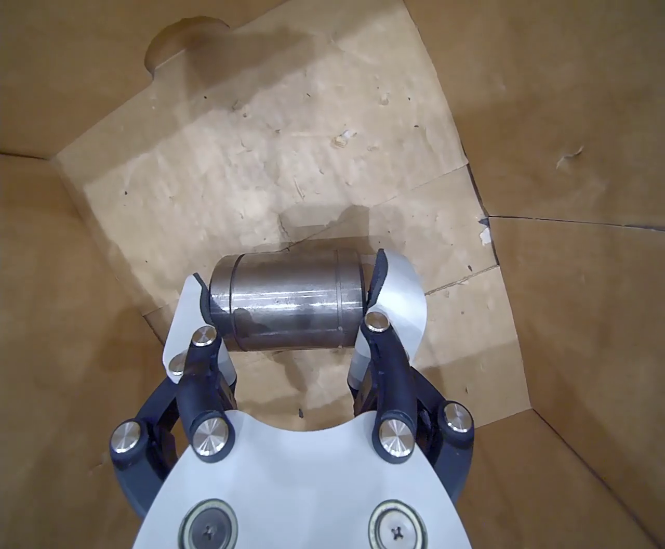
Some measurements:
Question: Estimate, in the real 3D scene, the distance from the spot at pixel (280, 203) to the metal cylinder located at (286, 304).
Answer: 64 mm

Question: In the actual world, the spot at pixel (223, 401) is how far from the spot at pixel (54, 45)?
Answer: 144 mm

Question: Determine whether the spot at pixel (168, 187) is positioned farther from the camera than the metal cylinder located at (286, 304).
Answer: Yes

Question: Quick sanity check: the spot at pixel (350, 264) more than 50 mm out from the camera?
Answer: Yes

Question: Is the spot at pixel (375, 174) nearer the camera than the spot at pixel (314, 266) is?
Answer: No

Question: Let me know how far beyond the spot at pixel (223, 401) the spot at pixel (280, 203) sits along the viewing direction.
Answer: 70 mm

